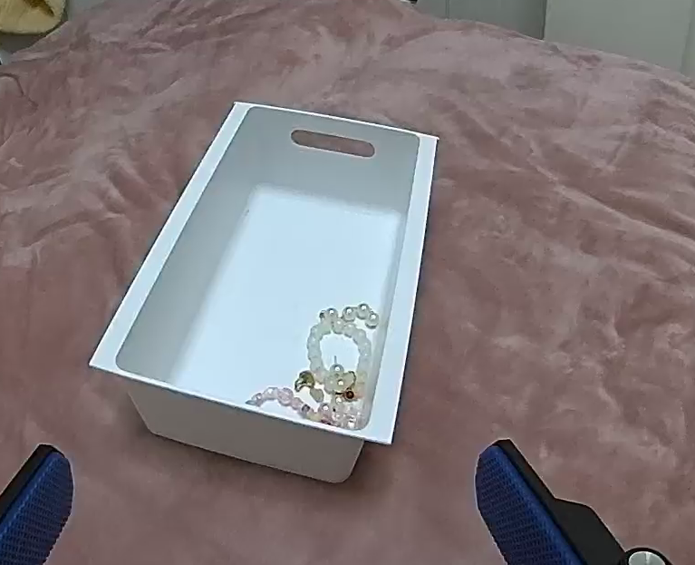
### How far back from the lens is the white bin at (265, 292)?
About 47.7 centimetres

